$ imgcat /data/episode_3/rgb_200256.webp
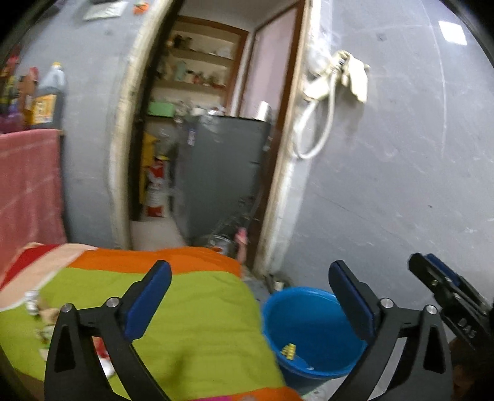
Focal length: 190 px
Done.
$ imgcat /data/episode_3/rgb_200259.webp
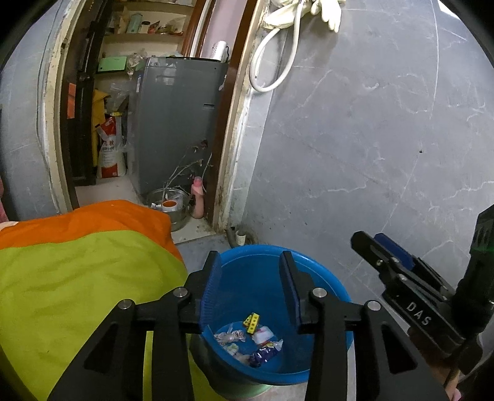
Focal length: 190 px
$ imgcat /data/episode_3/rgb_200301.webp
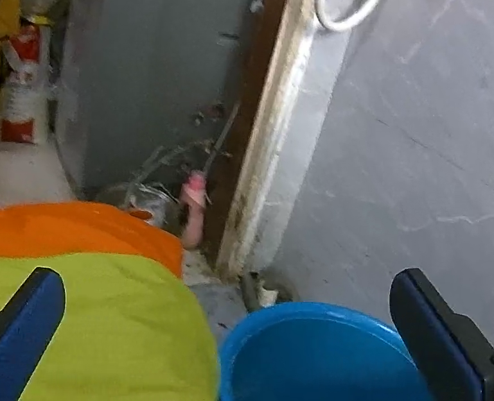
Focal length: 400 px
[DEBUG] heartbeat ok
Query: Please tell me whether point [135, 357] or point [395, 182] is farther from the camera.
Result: point [395, 182]
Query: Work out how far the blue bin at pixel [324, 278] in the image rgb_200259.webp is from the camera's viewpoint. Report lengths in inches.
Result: 13.2
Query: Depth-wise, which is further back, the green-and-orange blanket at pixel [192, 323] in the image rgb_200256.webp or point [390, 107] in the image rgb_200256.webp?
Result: point [390, 107] in the image rgb_200256.webp
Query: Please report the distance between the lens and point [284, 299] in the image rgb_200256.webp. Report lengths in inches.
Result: 16.6
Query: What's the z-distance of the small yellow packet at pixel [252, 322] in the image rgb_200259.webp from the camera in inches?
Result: 16.7
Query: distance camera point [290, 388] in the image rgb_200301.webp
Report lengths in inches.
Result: 19.9
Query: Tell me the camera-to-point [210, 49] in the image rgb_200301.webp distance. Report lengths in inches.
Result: 43.5
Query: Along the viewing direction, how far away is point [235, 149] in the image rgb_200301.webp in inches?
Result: 39.0
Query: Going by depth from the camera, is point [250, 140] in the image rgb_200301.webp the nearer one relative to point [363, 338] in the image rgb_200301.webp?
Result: no
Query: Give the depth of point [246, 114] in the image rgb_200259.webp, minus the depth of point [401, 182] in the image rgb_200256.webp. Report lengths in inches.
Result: 8.5
